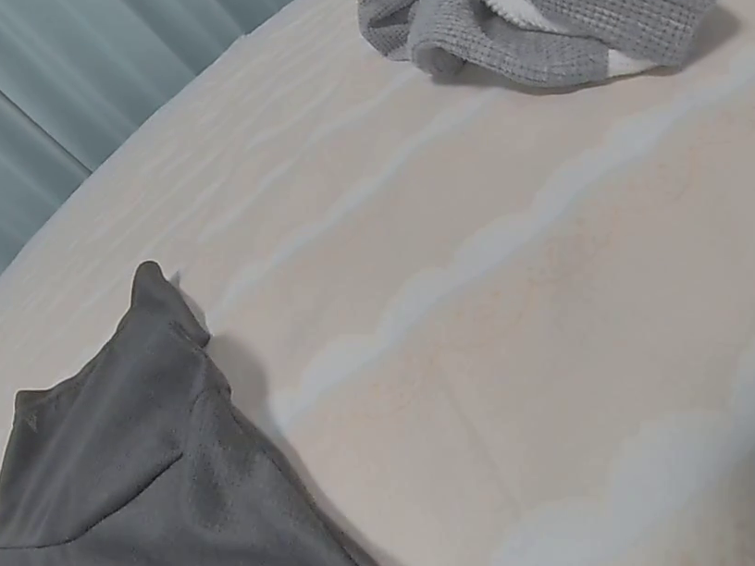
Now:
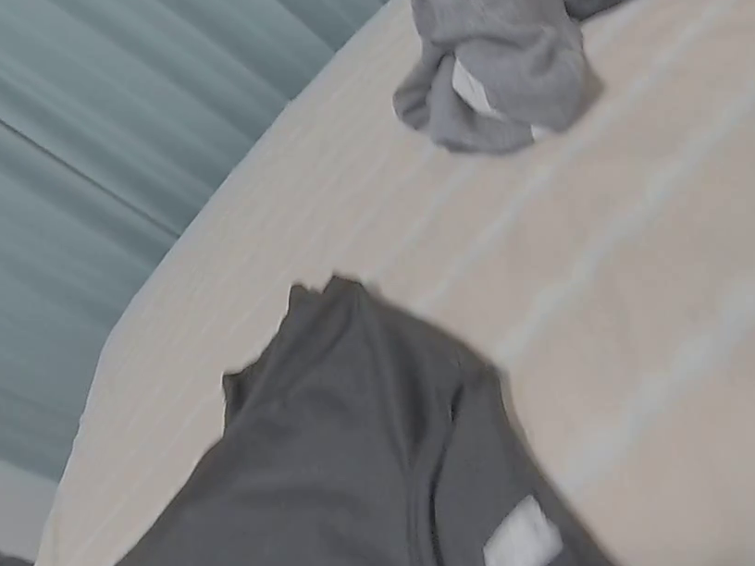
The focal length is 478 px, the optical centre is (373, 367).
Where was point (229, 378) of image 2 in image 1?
[28, 399]
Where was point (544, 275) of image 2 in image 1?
[657, 378]
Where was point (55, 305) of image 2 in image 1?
out of view
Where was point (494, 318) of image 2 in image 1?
[508, 464]
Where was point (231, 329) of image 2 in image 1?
[77, 311]
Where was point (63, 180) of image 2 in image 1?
out of view
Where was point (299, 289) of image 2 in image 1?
[149, 275]
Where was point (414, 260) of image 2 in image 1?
[337, 260]
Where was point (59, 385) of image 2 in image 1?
out of view
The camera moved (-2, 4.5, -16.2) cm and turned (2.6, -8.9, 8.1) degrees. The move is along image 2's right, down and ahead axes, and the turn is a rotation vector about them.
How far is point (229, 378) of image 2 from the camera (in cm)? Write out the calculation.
In image 1: (28, 399)
Lens distortion: too large to triangulate
Depth ≈ 42.2 cm
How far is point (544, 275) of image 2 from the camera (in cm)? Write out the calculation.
In image 1: (657, 378)
Lens distortion: too large to triangulate
Depth ≈ 24.0 cm
